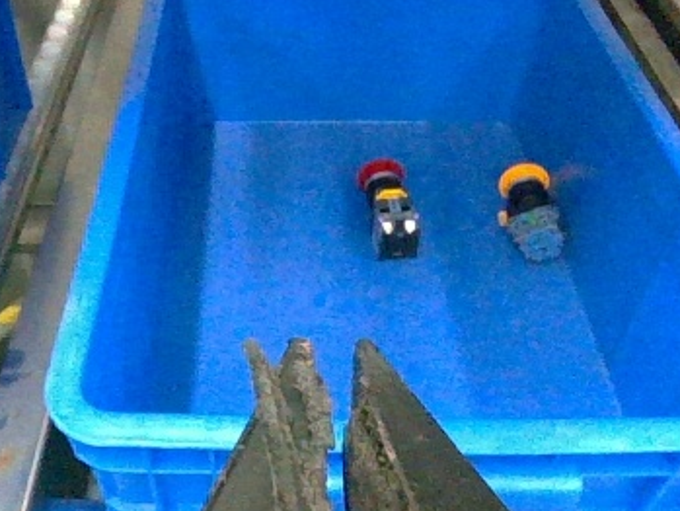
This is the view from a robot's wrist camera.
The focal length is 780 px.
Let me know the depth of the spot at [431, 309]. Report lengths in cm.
58 centimetres
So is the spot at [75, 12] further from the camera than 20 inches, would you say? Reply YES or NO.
YES
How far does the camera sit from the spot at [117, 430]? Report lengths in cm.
31 centimetres
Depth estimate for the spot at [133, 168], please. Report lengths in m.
0.44 metres
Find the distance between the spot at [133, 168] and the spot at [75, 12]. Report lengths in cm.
56 centimetres
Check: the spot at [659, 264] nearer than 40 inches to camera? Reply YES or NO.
YES
